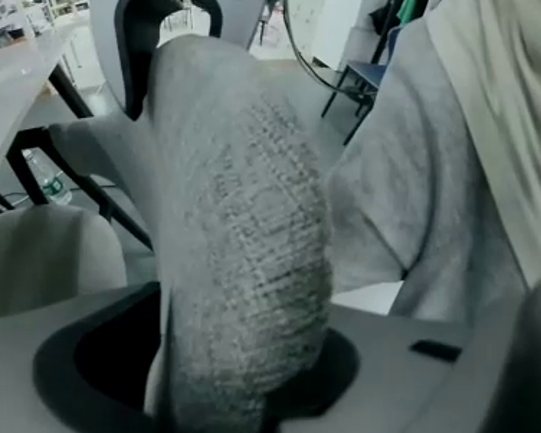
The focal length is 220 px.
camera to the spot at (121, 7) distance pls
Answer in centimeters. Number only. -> 7.0
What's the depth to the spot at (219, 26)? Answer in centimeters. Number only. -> 9.8
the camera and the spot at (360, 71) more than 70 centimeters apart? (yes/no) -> Yes.
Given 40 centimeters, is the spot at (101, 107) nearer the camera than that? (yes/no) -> No.
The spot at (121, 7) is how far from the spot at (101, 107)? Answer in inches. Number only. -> 61.5
